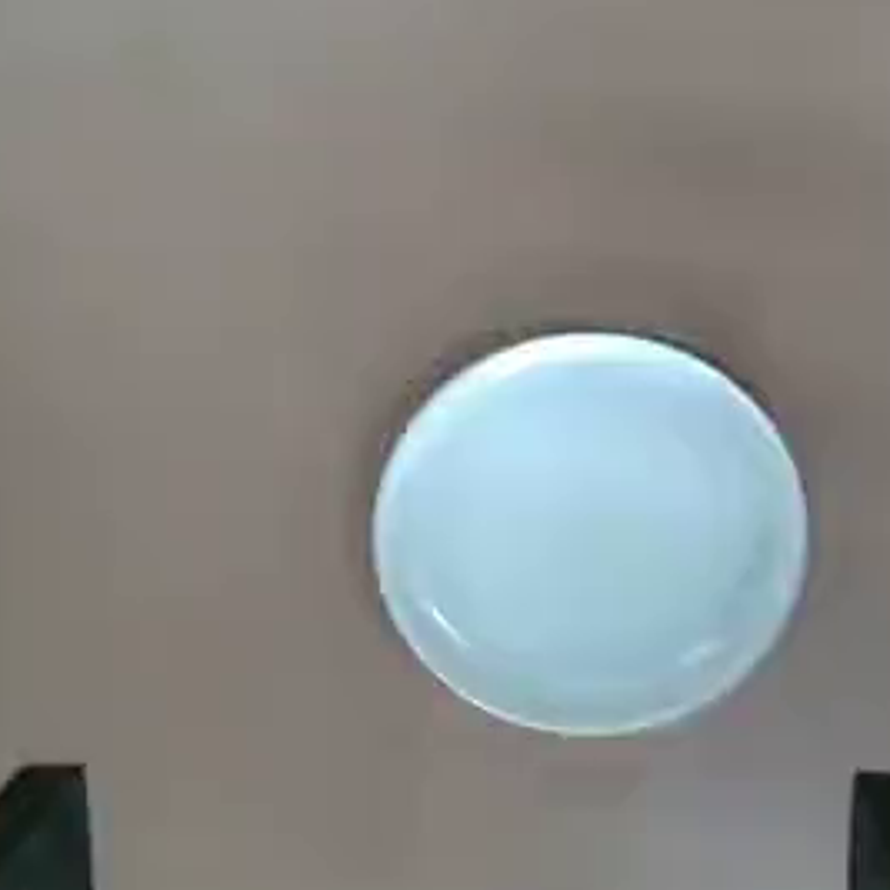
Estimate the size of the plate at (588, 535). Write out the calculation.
Real size ~ 18.9 cm
Edge pixels: (375, 535), (808, 535)
Apparent size = 808 - 375 = 433 px
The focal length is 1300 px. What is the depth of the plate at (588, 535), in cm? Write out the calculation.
Distance from the camera = focal length * real size / apparent size = 1300 * 18.9 / 433 = 56.7 cm
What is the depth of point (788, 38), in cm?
52.7
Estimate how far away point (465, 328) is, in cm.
55.6
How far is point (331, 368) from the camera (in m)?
0.560
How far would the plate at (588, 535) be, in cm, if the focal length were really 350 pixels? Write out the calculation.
Distance from the camera = focal length * real size / apparent size = 350 * 18.9 / 433 = 15.3 cm
